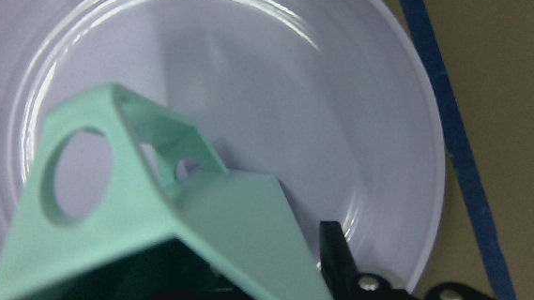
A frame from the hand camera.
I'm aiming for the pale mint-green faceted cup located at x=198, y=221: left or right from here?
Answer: Left.
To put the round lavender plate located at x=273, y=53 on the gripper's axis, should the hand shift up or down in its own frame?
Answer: Up.
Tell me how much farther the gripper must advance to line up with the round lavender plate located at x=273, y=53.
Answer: 3.4 centimetres.
